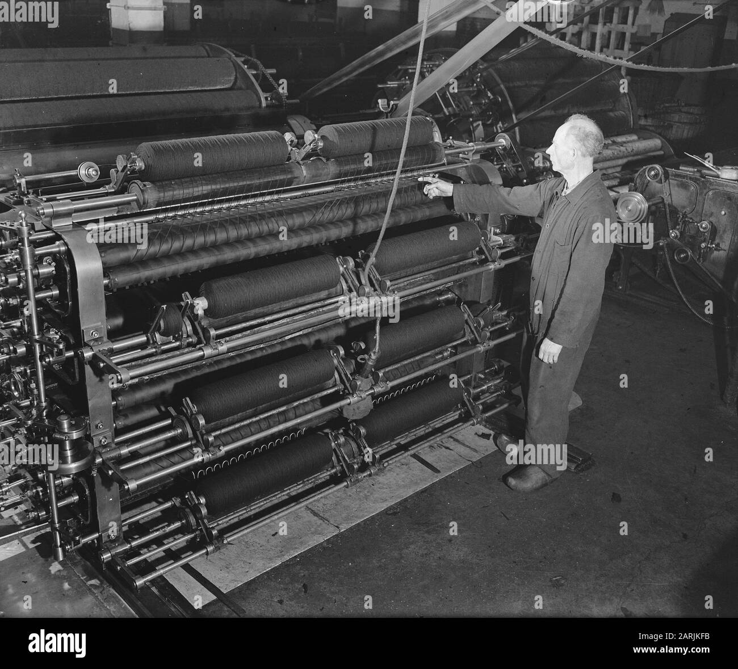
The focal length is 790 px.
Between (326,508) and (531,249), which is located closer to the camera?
(326,508)

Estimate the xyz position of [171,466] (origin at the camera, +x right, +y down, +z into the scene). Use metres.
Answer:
(-0.81, 0.54, 3.25)

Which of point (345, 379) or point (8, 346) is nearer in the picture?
point (8, 346)

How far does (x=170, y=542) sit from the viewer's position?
3.35 metres

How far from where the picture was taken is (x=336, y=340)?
413cm

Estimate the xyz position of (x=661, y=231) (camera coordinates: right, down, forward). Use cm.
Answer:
(218, -77, 592)

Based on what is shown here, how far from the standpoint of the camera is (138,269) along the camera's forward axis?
3.06m

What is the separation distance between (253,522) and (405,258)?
1441 mm

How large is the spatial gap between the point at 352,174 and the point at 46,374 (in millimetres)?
1668

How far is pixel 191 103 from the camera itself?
5012mm

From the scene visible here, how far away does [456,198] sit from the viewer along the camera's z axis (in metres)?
4.12

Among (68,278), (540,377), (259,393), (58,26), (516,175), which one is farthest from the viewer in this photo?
(58,26)

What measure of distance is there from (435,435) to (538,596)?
1245mm

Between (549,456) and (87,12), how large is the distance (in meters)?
8.08

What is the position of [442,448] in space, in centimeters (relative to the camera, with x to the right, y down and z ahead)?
(41, 64, 443)

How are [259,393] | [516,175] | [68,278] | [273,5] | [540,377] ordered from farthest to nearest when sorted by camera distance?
[273,5] > [516,175] > [540,377] > [259,393] > [68,278]

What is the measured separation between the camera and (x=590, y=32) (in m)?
9.62

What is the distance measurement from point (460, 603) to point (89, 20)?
8.57 metres

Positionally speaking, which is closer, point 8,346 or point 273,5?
point 8,346

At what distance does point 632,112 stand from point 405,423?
4322 millimetres

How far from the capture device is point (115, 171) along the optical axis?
10.4ft

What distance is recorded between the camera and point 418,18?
9641 millimetres

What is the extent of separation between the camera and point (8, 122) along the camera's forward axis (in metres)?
4.32
